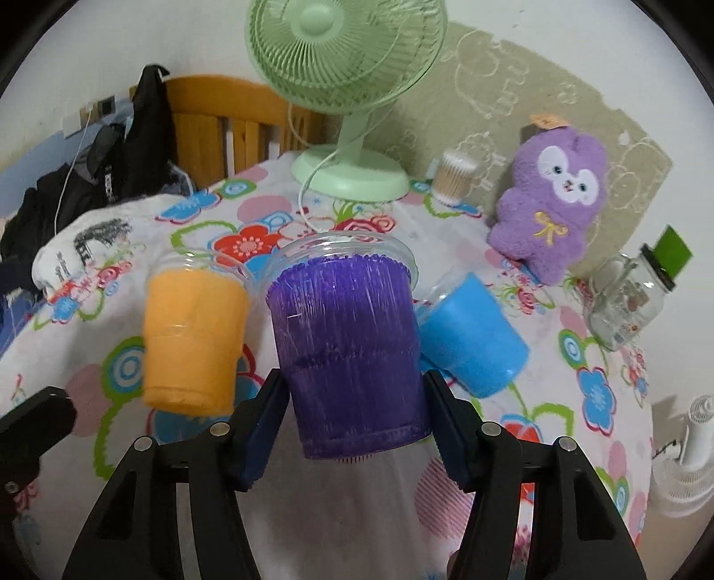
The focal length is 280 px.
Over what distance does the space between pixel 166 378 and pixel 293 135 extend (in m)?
0.48

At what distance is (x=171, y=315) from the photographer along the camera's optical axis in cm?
11.5

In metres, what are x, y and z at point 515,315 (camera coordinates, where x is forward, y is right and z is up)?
(0.251, 0.166, -0.010)

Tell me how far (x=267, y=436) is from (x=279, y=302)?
5.0 centimetres

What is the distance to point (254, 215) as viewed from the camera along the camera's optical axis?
27.3 cm

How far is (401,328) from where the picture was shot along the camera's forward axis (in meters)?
0.10

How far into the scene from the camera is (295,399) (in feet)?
0.32

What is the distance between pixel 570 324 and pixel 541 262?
0.287ft

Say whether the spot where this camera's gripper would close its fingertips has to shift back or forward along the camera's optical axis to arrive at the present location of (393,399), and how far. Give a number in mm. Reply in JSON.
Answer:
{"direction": "back", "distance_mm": 40}

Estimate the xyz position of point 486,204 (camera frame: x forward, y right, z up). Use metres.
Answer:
(0.384, 0.211, 0.163)

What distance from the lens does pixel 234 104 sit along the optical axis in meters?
0.43

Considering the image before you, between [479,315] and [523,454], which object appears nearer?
[523,454]

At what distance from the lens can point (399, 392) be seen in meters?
0.09

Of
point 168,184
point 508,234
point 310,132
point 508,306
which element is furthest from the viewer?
point 168,184

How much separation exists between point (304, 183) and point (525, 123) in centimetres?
32.8

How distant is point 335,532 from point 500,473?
0.11 m

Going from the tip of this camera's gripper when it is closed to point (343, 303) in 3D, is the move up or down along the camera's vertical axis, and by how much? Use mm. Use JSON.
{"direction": "up", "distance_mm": 37}

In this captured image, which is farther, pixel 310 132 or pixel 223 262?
pixel 310 132

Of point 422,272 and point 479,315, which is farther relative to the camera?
point 422,272

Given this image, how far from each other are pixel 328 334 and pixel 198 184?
853 mm

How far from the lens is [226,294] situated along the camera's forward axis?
0.446 ft

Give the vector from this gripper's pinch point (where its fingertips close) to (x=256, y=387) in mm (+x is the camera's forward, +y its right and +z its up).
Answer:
(33, -64, -16)

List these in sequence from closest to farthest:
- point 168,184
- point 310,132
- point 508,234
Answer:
point 508,234 → point 310,132 → point 168,184

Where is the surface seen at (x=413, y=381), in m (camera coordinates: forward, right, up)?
(0.096, 0.021, -0.028)

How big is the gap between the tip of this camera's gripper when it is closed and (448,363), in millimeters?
70

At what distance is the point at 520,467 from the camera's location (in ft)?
0.18

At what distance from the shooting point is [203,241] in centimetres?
23.6
